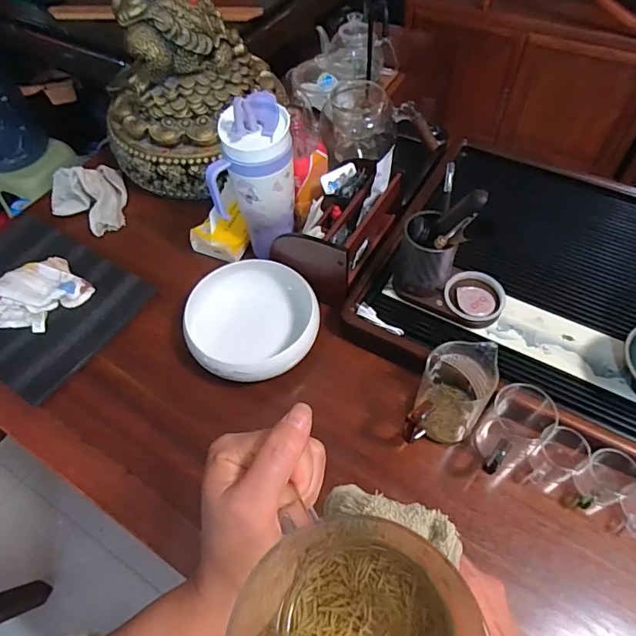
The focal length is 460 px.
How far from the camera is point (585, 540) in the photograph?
549 millimetres

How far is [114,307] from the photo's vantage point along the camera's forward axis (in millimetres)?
744

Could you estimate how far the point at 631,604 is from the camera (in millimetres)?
515

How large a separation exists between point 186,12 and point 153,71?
0.367 ft

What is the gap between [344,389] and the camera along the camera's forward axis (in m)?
0.66

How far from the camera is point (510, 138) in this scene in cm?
206.4

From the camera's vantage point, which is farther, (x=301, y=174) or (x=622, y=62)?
(x=622, y=62)

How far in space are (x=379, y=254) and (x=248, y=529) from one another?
0.59m

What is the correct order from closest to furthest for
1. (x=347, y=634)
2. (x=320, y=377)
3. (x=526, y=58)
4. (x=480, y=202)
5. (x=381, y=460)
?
(x=347, y=634) → (x=480, y=202) → (x=381, y=460) → (x=320, y=377) → (x=526, y=58)

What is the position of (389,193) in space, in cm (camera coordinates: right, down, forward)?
(11.1, -19.2, 71.3)

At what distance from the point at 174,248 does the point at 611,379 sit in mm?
734

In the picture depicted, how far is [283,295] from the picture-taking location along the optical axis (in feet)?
2.35

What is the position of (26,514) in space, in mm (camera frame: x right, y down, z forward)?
(-856, 578, 1359)

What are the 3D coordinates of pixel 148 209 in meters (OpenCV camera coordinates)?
(-0.337, -0.215, 0.918)

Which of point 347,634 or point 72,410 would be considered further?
point 72,410

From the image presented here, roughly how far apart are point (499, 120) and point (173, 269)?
70.68 inches

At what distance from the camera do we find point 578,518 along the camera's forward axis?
1.842ft

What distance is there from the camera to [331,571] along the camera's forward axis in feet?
0.97

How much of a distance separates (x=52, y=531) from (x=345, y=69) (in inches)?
60.96

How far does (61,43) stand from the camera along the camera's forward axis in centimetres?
177.8

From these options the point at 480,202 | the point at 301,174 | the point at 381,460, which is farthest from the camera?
the point at 301,174

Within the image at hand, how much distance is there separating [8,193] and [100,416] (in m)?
1.64

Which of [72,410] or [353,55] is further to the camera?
[353,55]
